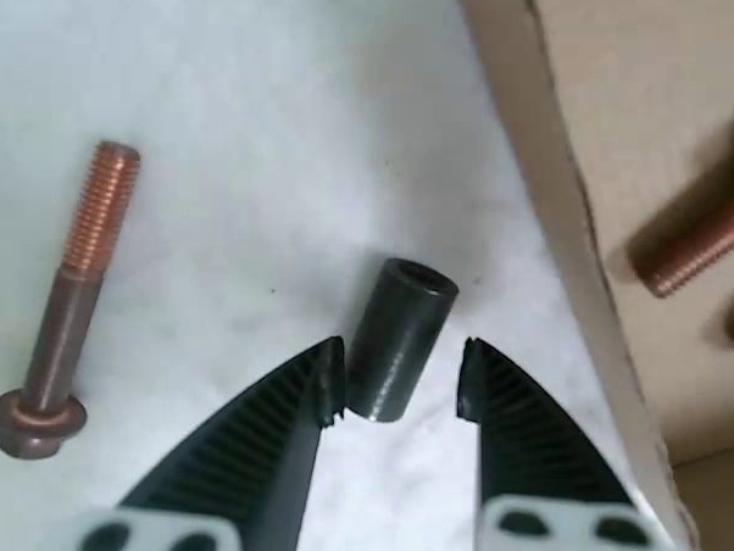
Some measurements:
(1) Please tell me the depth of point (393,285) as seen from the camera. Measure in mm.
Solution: 137
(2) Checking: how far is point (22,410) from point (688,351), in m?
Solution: 0.186
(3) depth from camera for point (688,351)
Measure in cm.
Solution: 16.1
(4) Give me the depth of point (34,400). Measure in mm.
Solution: 143
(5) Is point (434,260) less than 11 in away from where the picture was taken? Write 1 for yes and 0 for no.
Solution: 1
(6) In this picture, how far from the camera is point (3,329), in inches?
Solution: 5.7
